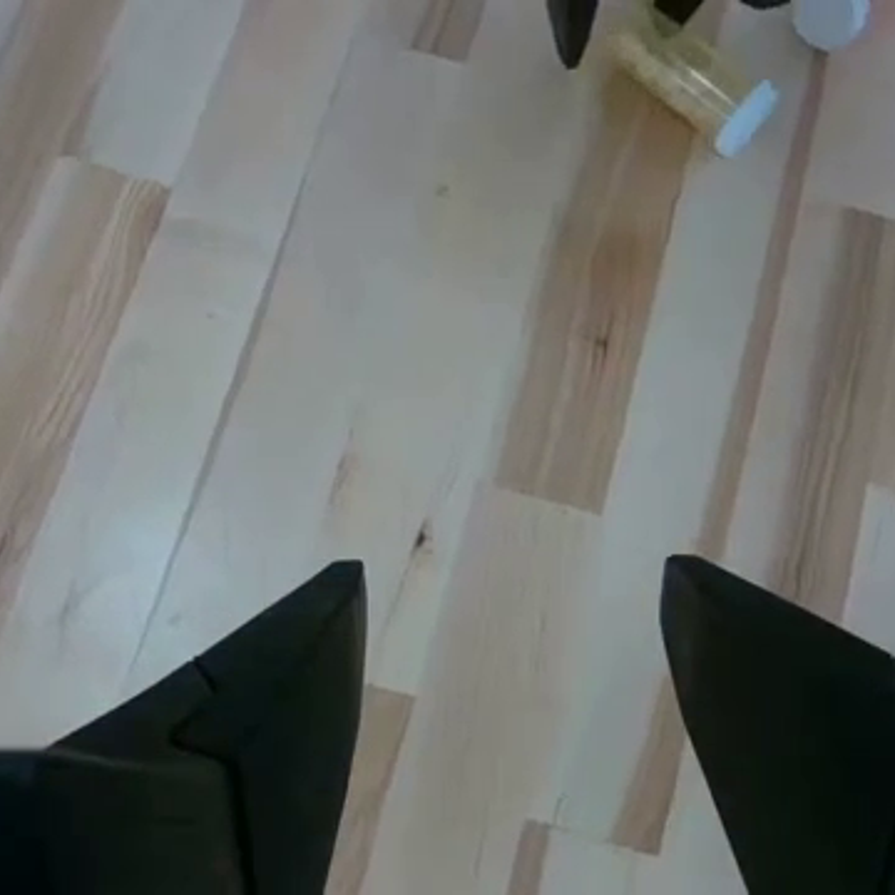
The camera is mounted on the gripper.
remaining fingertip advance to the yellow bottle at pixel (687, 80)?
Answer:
23.8 cm
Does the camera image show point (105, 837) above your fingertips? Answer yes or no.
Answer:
No
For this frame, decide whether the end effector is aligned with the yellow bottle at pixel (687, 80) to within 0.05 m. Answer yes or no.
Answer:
No
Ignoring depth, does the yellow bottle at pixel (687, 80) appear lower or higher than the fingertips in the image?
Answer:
Higher
